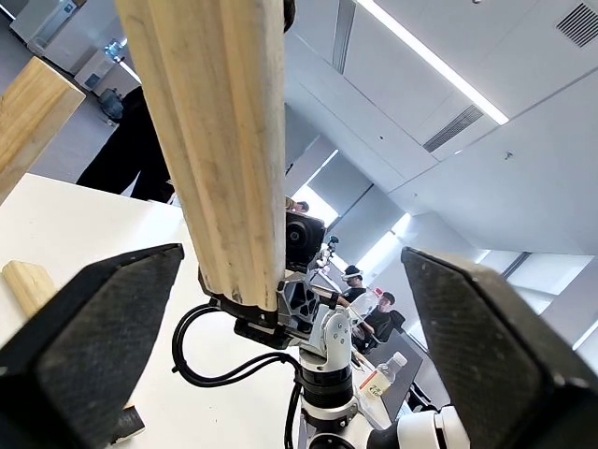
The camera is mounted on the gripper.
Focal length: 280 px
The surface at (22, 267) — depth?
33 centimetres.
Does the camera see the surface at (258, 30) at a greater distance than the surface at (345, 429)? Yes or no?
No.
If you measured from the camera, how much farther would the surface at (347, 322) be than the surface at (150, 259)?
24 centimetres.
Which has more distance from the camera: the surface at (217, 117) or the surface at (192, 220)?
The surface at (192, 220).
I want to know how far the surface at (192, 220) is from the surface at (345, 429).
30 centimetres.
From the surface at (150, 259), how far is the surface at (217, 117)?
5 centimetres.
